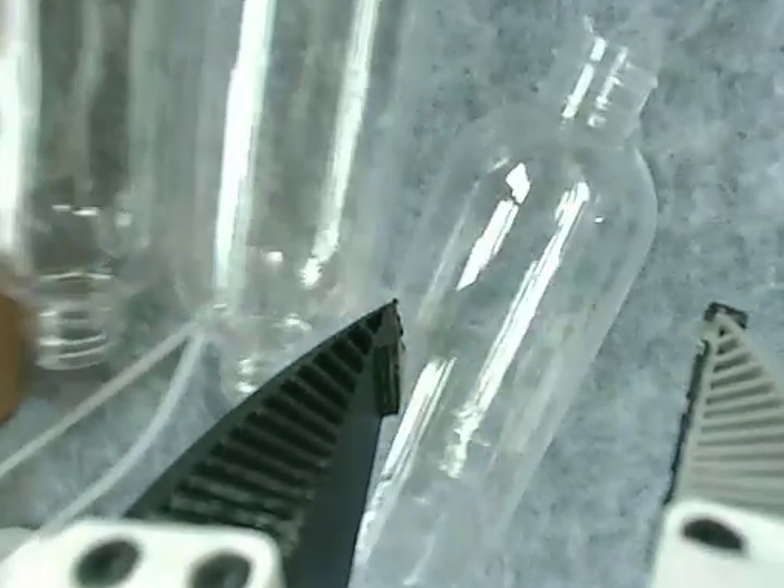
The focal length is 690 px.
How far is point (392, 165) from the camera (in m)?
0.154
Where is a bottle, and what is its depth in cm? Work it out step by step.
Location: (536, 230)
Opposite edges: (423, 287), (592, 359)
Size in the image = √((592 − 423)² + (359 − 287)²) = 184 px
Physical size ≈ 4.3 cm
Distance from the camera = focal length × physical size ÷ size in the image = 690 × 4.3 ÷ 184 = 16.1 cm
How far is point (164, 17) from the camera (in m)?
0.151
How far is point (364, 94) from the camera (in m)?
0.150
